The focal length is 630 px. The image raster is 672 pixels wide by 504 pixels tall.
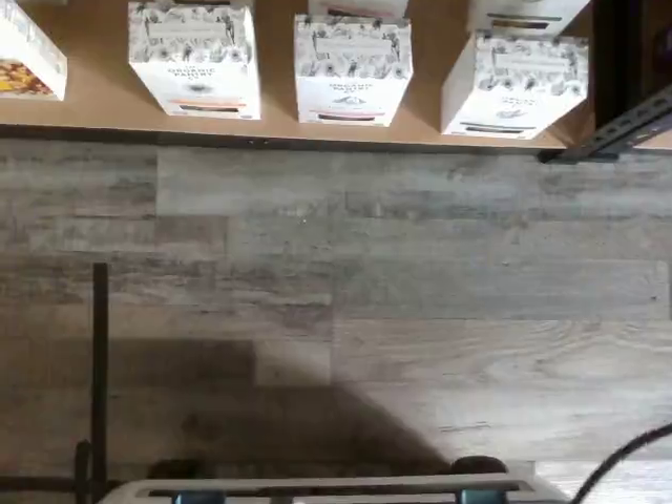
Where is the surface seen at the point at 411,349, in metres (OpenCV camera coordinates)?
(0.092, 0.120, 0.885)

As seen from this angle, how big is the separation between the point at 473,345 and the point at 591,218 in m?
0.25

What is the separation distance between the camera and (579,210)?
36.12 inches

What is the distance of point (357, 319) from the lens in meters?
0.89

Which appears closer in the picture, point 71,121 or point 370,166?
point 71,121

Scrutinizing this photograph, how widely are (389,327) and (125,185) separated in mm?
417

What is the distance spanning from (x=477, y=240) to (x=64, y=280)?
1.889 feet

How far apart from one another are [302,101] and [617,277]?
1.700 feet

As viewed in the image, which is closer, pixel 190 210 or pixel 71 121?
pixel 71 121

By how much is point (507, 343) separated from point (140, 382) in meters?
0.51

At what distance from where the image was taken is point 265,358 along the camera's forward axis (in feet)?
2.87

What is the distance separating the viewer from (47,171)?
0.88m

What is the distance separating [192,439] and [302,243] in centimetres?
30.6

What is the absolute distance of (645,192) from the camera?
0.92m

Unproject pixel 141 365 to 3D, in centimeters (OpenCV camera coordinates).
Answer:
(-27.8, 13.9, 86.7)

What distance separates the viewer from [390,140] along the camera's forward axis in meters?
0.84

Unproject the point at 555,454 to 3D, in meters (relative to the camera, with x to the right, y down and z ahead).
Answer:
(0.293, 0.265, 0.887)

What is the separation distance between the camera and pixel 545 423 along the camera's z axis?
0.89 meters

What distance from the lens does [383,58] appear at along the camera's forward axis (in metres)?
0.66

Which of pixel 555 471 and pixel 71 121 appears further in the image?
pixel 555 471

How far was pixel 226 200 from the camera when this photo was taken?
35.05 inches
